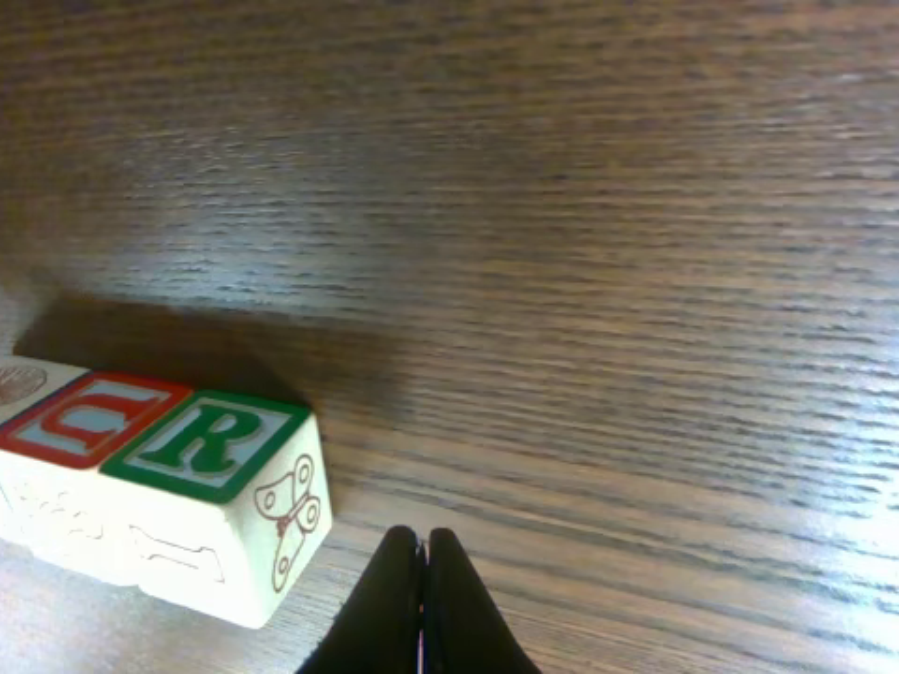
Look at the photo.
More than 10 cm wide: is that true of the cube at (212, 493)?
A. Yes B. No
B
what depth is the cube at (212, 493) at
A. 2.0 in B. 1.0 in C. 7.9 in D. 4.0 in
D
